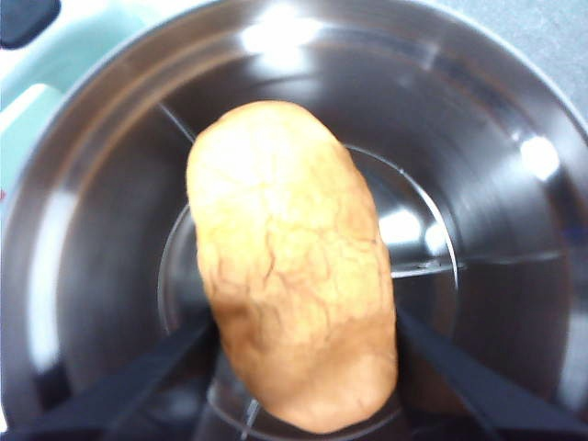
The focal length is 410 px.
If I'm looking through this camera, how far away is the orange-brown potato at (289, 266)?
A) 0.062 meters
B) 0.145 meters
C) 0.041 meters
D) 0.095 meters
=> D
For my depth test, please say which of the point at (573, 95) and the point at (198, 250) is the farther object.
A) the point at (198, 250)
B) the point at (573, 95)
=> B
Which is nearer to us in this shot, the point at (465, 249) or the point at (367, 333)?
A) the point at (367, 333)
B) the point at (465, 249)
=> A
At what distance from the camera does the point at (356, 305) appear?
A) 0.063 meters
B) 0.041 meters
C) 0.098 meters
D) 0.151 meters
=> C
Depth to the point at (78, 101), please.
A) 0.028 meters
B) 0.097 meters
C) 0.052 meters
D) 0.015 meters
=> B
